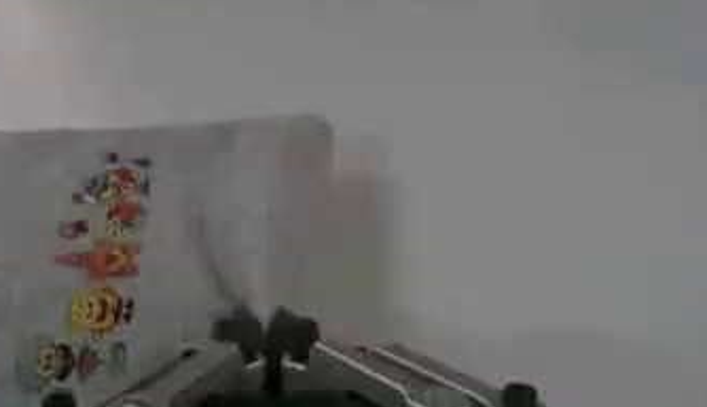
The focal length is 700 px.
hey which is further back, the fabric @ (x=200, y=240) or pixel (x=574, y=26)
Pixel (x=574, y=26)
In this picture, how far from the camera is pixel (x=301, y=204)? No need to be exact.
Approximately 0.27 m
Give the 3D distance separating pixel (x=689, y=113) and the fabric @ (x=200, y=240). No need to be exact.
Approximately 0.21 m
